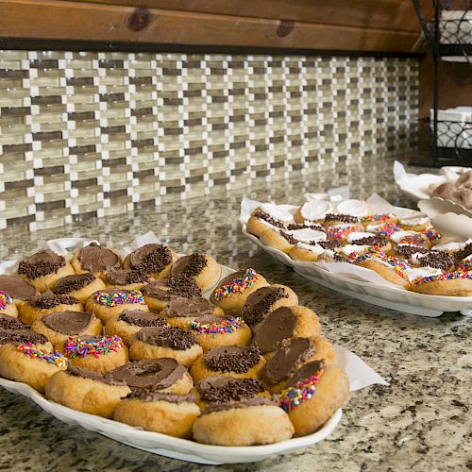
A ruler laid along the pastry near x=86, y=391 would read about 2.7 inches.
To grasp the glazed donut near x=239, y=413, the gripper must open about 3.0 inches.
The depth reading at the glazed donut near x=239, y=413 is 34.7 inches.
